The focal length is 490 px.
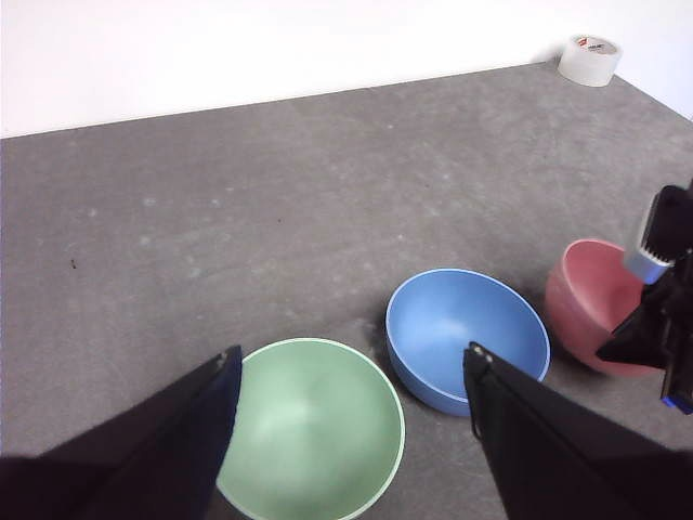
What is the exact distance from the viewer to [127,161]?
677 mm

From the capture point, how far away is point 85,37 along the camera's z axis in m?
0.646

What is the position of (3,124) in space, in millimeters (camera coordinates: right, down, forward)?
(-481, -187, 674)

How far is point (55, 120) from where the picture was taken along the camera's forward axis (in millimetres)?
703

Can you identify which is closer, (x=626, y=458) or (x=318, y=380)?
(x=626, y=458)

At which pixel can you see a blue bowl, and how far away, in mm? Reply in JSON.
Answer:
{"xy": [466, 330], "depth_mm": 514}

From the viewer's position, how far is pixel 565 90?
3.161 ft

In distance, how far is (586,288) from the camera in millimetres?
528

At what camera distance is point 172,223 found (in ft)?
1.979

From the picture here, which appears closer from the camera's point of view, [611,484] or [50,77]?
[611,484]

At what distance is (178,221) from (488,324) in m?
0.387

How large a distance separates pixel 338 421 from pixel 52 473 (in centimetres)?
39.0

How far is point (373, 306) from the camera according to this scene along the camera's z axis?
0.546 metres

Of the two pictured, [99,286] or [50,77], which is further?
[50,77]

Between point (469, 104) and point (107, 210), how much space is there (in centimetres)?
62.1

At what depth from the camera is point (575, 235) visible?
2.180 feet

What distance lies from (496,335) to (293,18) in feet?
1.849

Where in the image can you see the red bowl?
(590, 298)

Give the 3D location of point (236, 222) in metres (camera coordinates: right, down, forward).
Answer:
(-0.148, -0.048, 0.617)

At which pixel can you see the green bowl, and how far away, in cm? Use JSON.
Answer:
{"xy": [315, 428], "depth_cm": 43.6}
